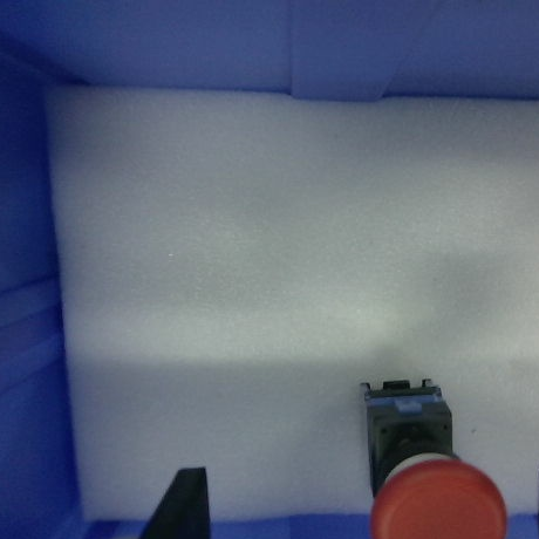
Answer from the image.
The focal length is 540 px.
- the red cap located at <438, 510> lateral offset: 2 cm to the right
